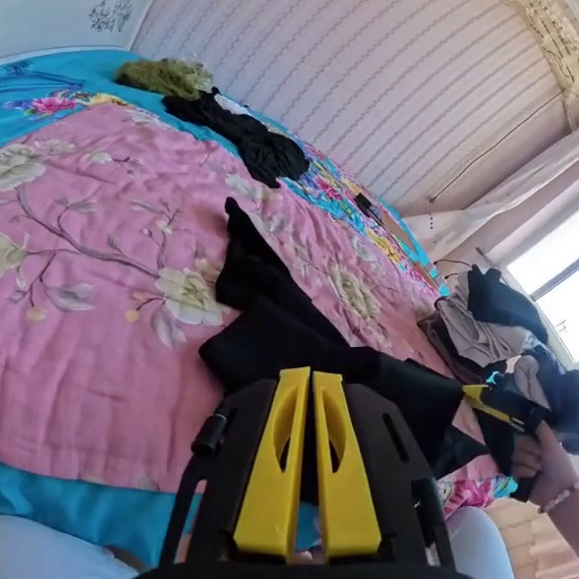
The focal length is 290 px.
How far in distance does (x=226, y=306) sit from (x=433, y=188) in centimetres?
245.3

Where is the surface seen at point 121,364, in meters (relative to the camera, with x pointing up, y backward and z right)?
(-0.066, -0.260, -0.173)

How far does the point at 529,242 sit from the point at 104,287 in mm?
2843

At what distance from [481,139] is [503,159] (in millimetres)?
301

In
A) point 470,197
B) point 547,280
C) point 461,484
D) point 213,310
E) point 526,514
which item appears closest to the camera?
point 213,310

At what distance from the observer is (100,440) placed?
7.98 inches

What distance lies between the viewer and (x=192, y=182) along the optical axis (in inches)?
23.25

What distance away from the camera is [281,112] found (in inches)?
74.21

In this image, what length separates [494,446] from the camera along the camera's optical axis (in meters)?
0.599

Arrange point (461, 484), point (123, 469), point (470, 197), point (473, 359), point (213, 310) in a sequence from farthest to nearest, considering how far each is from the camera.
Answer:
point (470, 197)
point (473, 359)
point (461, 484)
point (213, 310)
point (123, 469)

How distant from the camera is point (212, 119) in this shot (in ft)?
3.197

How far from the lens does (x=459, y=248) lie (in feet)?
7.517

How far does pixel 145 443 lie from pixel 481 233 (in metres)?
2.745

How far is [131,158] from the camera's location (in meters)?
0.525

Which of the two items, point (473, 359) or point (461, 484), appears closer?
point (461, 484)

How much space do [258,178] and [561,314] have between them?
239.1cm

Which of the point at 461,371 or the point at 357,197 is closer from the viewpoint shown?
the point at 461,371

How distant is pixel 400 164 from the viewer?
7.017 feet

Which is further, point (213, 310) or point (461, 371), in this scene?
point (461, 371)

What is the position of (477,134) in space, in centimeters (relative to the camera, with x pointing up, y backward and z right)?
(137.1, -191.6, 144.5)

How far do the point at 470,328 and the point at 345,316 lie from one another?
17.85 inches

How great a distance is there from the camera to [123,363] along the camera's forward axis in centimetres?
26.2

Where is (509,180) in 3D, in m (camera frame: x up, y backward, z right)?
(1.073, -1.993, 1.812)
